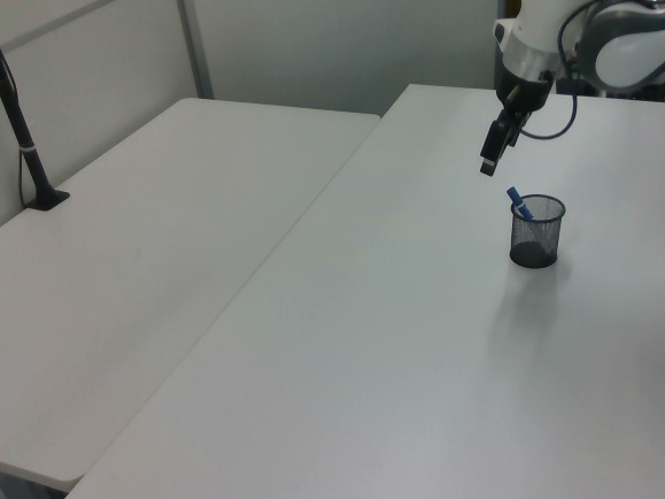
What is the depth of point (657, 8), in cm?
86.1
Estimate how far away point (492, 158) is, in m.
1.04
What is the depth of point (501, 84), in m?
1.01
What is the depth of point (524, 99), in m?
0.99
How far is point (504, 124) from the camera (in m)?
1.01
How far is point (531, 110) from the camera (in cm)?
100.9
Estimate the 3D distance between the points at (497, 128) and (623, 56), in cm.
22.3
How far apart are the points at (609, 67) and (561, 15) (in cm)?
10.8
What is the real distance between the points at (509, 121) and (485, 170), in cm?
8.9
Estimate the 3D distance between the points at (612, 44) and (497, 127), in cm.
22.1
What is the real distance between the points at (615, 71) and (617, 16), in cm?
6.3
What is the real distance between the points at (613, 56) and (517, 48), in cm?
15.9
